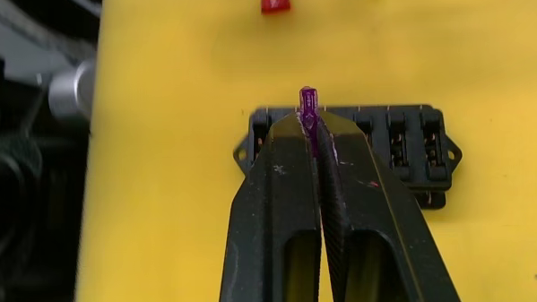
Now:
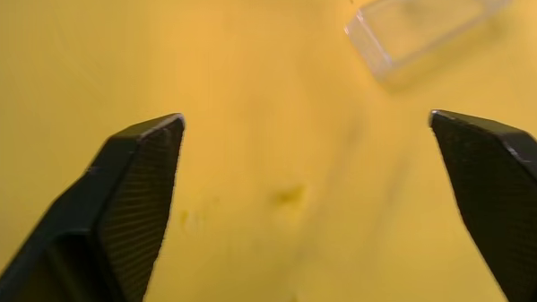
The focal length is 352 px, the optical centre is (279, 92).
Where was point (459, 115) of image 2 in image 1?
on the gripper
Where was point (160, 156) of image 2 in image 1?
on the gripper
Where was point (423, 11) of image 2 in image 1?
out of view
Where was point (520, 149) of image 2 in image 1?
on the gripper
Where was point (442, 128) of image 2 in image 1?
on the gripper
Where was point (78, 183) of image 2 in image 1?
on the gripper
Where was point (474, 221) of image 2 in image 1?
on the gripper
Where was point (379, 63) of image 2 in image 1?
out of view
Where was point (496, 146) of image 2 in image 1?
on the gripper
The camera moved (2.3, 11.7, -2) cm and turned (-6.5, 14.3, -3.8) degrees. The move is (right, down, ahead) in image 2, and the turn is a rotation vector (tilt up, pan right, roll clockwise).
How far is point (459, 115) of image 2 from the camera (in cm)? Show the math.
Same point in image 1: it moves with the camera, so can't triangulate
Depth by eye ≈ 9.4 cm
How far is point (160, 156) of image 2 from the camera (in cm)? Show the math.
Same point in image 1: it moves with the camera, so can't triangulate
Depth by eye ≈ 8.3 cm
